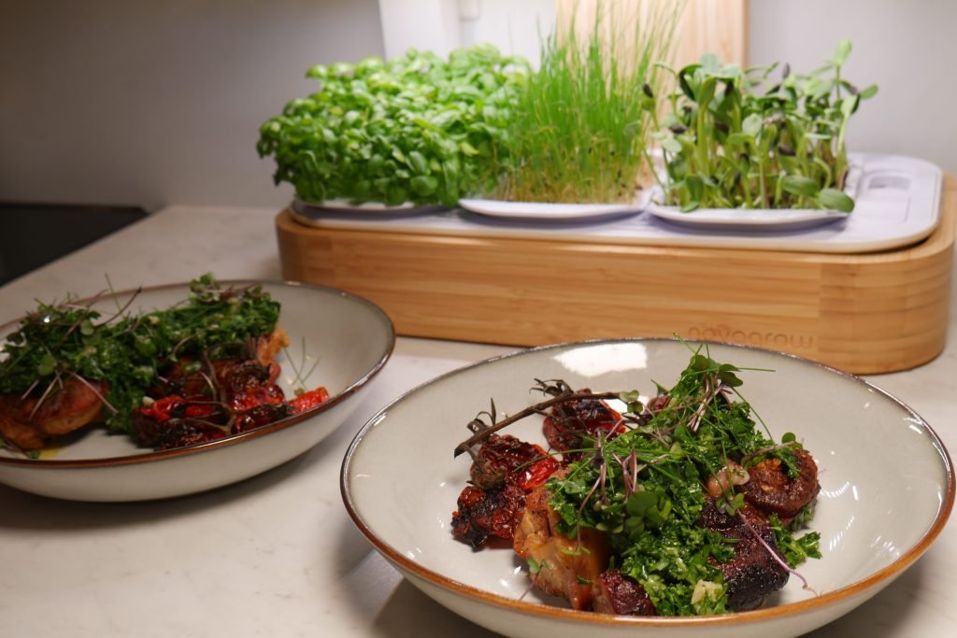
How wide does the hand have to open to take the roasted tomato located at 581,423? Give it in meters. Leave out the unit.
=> 0.034
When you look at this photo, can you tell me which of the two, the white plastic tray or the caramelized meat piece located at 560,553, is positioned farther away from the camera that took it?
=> white plastic tray
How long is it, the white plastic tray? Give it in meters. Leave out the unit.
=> 0.333
